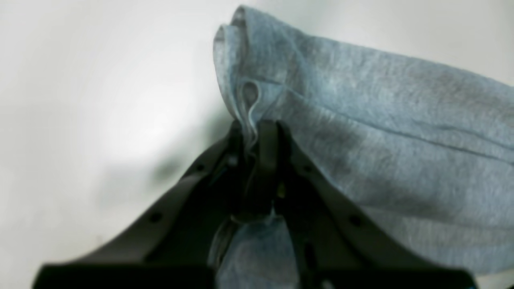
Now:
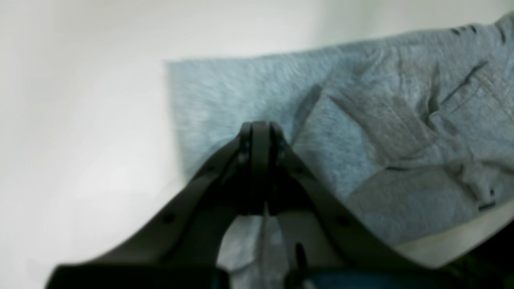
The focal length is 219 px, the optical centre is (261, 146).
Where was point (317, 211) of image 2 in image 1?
on the gripper
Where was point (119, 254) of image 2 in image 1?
on the gripper
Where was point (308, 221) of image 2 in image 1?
on the gripper
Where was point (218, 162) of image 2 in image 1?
on the gripper
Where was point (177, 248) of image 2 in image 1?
on the gripper
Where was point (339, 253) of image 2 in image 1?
on the gripper
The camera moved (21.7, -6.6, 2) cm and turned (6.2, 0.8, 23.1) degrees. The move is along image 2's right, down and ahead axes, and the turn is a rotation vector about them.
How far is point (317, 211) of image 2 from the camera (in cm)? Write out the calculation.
Match in image 1: it moves with the camera, so can't triangulate
Depth ~ 6.6 cm
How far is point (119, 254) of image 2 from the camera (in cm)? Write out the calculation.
Match in image 1: it moves with the camera, so can't triangulate
Depth ~ 5.1 cm
